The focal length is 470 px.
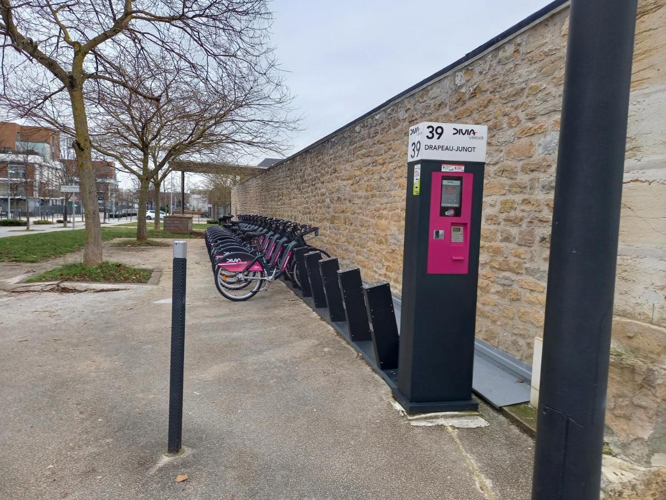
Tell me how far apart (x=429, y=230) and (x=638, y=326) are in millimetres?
1271

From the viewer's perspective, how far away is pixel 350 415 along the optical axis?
329cm

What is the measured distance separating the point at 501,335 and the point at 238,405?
2348 mm

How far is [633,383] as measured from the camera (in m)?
2.38

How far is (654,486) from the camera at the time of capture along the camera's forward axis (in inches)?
88.6

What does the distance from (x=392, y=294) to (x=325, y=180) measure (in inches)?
157

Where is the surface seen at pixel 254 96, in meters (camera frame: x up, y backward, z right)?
(4.51, -13.88, -2.32)

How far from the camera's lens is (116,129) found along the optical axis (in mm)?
15414

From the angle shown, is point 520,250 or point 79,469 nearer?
point 79,469

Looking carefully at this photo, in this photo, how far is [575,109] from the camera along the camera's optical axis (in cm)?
166

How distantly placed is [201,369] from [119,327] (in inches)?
74.8

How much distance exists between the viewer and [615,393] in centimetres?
248

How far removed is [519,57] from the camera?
160 inches

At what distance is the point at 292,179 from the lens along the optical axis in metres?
13.2

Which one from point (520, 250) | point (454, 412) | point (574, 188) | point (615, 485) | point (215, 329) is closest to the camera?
point (574, 188)

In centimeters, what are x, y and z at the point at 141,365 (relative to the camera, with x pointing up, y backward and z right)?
(-104, -427, -173)

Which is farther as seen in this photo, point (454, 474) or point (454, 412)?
point (454, 412)

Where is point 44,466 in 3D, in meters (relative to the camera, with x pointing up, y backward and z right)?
(-1.19, -2.59, -1.58)

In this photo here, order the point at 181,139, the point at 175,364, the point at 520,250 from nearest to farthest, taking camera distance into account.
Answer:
1. the point at 175,364
2. the point at 520,250
3. the point at 181,139

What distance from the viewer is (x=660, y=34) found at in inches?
94.9

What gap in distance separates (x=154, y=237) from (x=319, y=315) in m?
16.3

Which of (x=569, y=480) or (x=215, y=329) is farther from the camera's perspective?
(x=215, y=329)

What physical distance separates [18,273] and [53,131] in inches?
199
